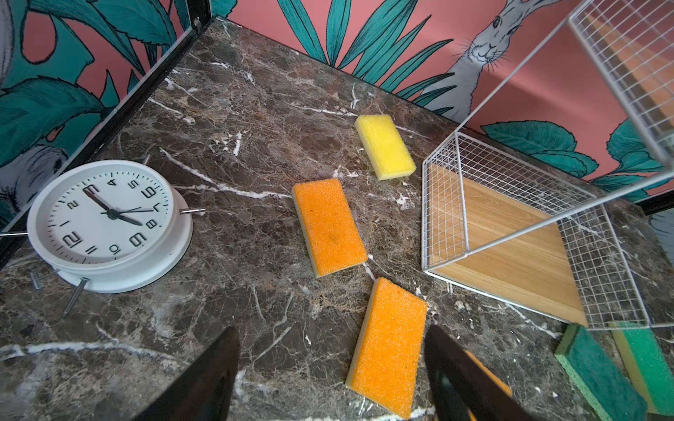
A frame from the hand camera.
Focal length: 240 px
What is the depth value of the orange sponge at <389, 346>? roughly 0.263 m
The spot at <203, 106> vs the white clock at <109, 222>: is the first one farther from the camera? yep
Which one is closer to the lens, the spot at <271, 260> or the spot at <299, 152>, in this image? the spot at <271, 260>
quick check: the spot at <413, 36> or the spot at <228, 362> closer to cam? the spot at <228, 362>
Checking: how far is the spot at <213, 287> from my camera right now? roughly 0.254 m
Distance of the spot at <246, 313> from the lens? roughly 0.253 m
